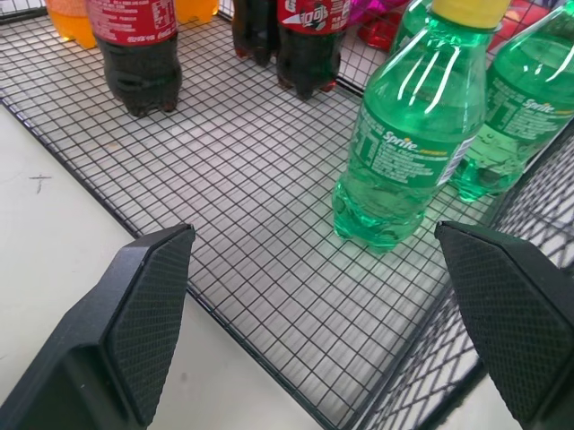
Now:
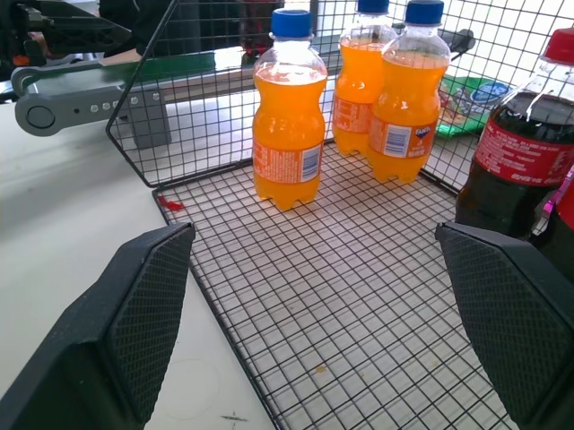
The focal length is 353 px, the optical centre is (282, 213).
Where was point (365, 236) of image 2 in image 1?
hidden
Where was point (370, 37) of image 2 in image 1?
out of view
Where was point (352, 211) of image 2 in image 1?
hidden
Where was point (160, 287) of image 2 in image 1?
on the gripper
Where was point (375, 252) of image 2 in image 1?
hidden
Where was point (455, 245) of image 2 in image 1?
on the gripper
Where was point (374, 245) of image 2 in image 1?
hidden
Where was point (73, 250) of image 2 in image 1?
out of view
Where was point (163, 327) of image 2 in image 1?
on the gripper
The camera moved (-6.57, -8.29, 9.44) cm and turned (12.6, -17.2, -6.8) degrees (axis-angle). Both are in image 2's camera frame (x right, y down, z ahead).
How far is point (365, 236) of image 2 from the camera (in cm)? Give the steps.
Match in image 1: hidden, so can't triangulate
Estimated depth ≈ 31.5 cm
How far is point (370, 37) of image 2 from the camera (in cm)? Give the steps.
Match in image 1: out of view, so can't triangulate
Estimated depth ≈ 33.6 cm
